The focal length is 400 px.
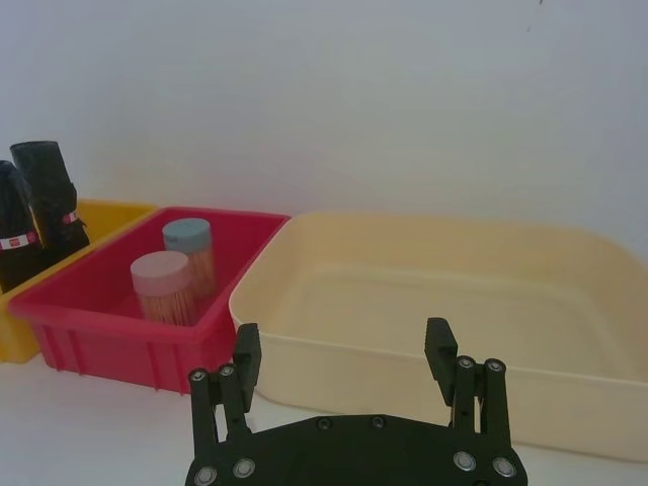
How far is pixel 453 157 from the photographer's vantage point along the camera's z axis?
501 mm

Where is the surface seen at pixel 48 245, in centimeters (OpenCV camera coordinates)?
(-32.7, 0.4, 46.9)

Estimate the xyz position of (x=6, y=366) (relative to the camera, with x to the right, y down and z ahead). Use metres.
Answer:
(-0.287, 0.112, 0.358)

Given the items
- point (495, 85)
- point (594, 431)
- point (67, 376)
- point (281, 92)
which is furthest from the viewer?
point (281, 92)

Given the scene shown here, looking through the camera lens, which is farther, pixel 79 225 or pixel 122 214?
pixel 122 214

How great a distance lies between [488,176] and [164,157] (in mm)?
446

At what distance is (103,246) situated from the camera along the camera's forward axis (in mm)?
422

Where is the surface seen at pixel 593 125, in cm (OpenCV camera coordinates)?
(31.3, -13.6, 45.8)

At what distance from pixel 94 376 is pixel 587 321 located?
486 mm

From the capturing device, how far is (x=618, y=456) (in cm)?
27.2

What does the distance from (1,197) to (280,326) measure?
302 millimetres

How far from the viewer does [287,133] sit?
1.727ft

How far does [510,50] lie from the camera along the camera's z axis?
44.3cm

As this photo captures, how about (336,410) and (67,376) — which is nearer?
(336,410)

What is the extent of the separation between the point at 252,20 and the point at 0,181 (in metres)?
0.322

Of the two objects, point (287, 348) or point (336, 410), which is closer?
point (287, 348)

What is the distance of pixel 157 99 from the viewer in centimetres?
54.1

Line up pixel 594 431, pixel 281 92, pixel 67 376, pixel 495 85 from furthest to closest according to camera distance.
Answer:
pixel 281 92
pixel 495 85
pixel 67 376
pixel 594 431

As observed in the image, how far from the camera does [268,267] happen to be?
1.321ft

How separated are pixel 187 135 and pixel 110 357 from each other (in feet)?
1.095

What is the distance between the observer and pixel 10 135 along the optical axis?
0.612 m

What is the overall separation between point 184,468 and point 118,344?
109 millimetres

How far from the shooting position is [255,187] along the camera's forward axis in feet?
1.861
